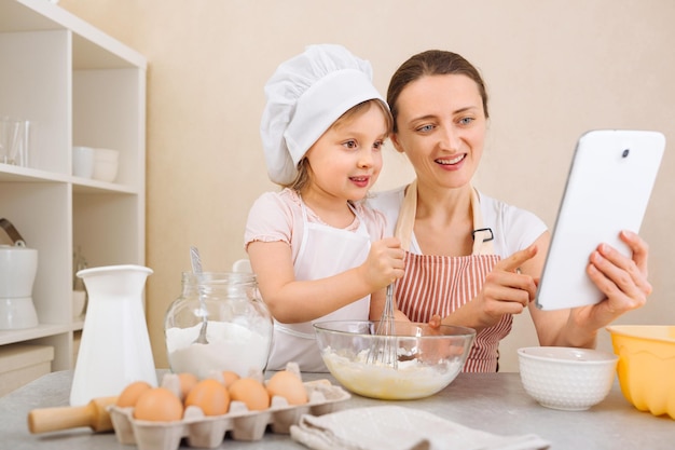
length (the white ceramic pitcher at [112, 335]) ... 15 cm.
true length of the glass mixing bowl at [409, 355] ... 18 cm.
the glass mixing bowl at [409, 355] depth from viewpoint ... 129 cm.
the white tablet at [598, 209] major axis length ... 24 cm.
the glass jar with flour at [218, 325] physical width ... 15 cm.
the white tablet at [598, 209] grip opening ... 10 cm.
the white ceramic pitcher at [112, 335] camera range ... 116 cm.
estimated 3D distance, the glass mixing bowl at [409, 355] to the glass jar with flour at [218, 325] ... 25 cm.
